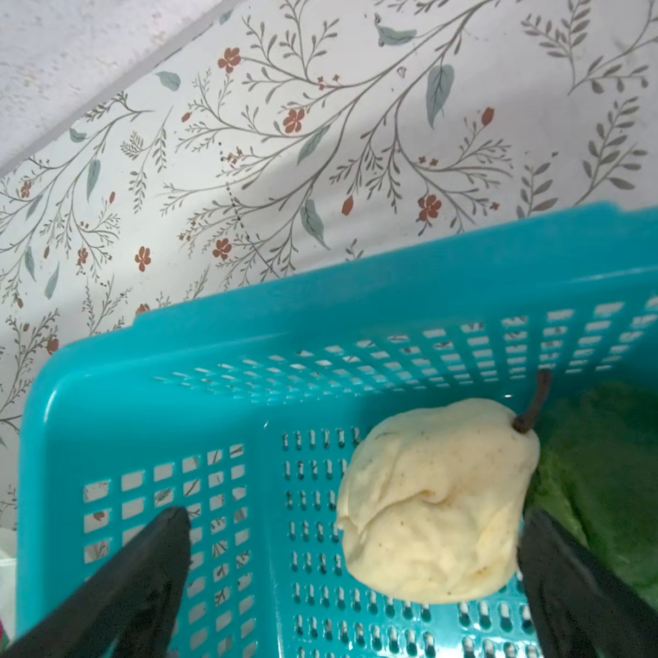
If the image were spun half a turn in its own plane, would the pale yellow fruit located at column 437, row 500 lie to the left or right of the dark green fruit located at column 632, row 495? right
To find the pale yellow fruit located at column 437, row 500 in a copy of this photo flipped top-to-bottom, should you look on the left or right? right
